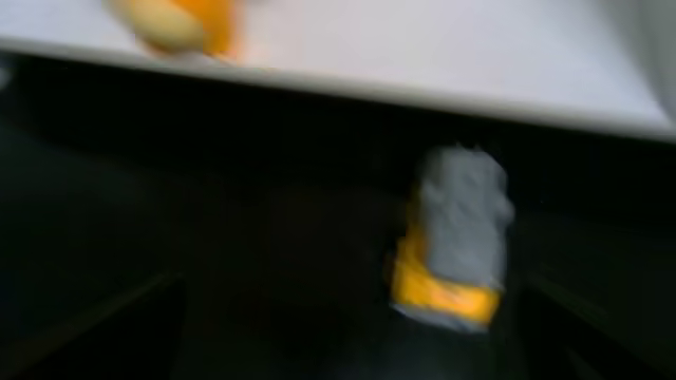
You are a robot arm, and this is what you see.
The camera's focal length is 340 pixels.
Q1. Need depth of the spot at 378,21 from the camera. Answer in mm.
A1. 228 mm.

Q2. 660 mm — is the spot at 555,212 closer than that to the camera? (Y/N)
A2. Y

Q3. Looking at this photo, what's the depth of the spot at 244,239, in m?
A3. Its depth is about 0.264 m.

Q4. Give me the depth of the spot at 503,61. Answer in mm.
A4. Estimated at 214 mm.

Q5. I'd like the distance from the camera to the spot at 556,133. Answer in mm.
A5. That's 307 mm.

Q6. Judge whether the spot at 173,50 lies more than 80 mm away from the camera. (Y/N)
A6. Y

